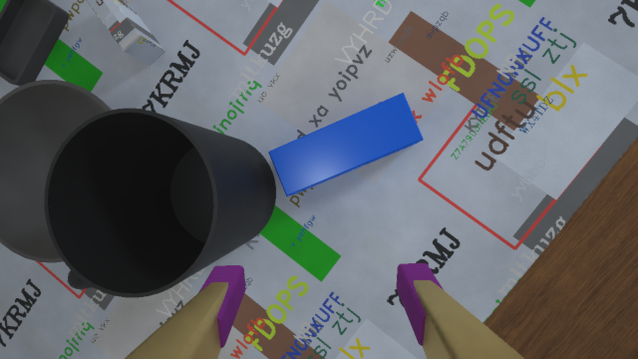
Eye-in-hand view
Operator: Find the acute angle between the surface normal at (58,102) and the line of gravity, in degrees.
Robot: 53 deg.
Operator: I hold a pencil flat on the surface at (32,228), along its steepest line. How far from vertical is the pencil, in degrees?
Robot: 36 deg.
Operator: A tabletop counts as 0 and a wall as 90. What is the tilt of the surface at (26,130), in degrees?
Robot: 50 deg.
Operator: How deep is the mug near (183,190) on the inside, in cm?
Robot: 9.6 cm.
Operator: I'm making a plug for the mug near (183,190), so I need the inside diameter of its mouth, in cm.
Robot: 8.3 cm.
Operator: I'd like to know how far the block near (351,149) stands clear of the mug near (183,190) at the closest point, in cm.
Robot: 1.0 cm.
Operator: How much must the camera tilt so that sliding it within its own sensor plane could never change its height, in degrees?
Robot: 7 deg.
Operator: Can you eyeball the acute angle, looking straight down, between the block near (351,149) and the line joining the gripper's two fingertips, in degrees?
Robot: 22 deg.
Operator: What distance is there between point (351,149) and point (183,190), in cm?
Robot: 13.7 cm.
